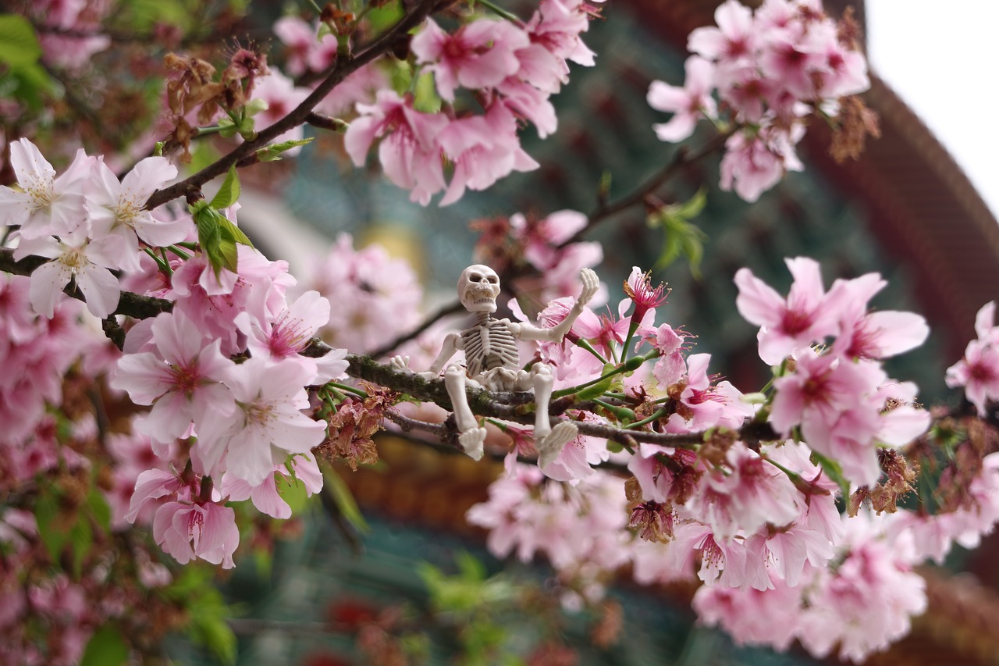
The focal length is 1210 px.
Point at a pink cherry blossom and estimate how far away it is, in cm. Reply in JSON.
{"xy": [833, 411], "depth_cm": 30.3}
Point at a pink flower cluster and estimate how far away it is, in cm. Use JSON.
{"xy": [225, 398], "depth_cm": 32.3}
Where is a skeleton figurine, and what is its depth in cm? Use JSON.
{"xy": [502, 360], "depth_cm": 34.7}
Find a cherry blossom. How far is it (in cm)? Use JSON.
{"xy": [175, 379], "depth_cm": 33.0}
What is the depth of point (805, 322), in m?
0.32
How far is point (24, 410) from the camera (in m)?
0.48
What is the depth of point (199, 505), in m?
0.35
